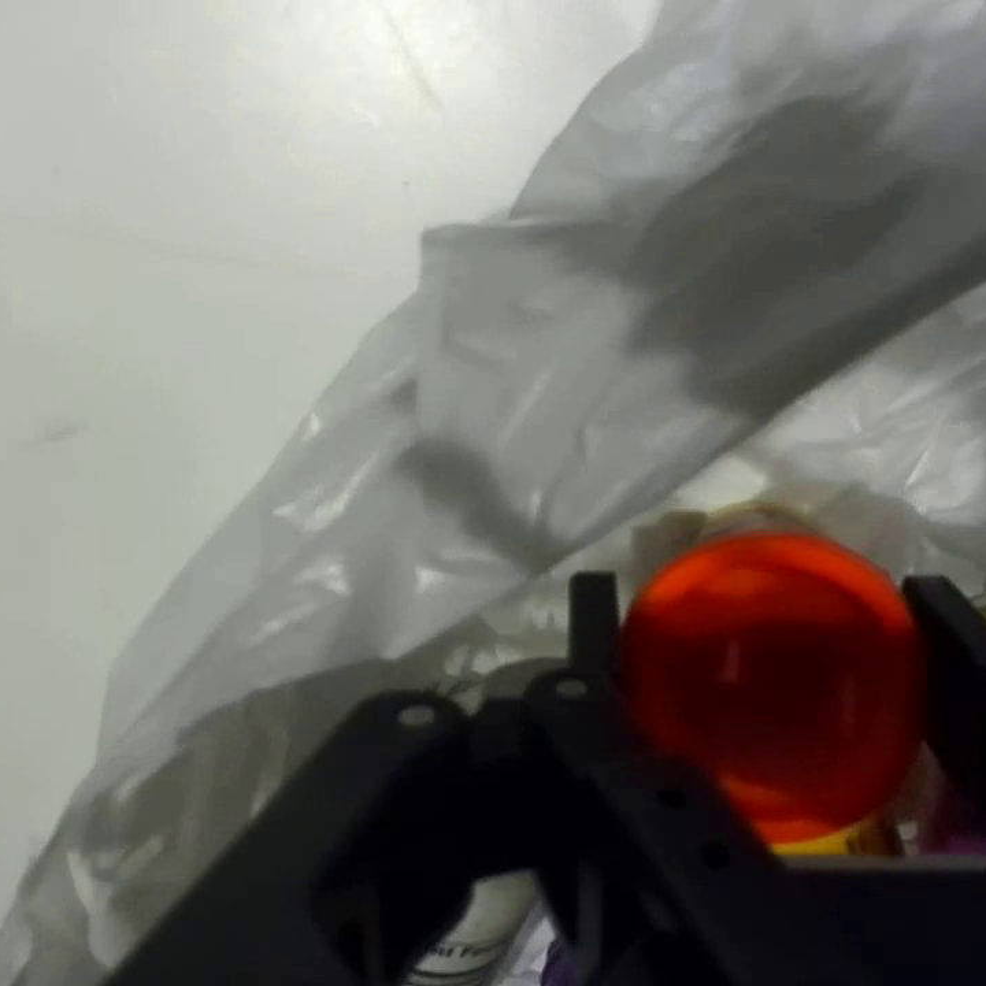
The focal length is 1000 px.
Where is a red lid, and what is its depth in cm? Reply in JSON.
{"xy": [774, 652], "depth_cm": 15.8}
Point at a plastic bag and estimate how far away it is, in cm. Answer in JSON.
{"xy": [829, 155], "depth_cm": 17.6}
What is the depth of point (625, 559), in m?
0.207
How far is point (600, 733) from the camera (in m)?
0.115
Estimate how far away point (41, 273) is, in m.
0.208
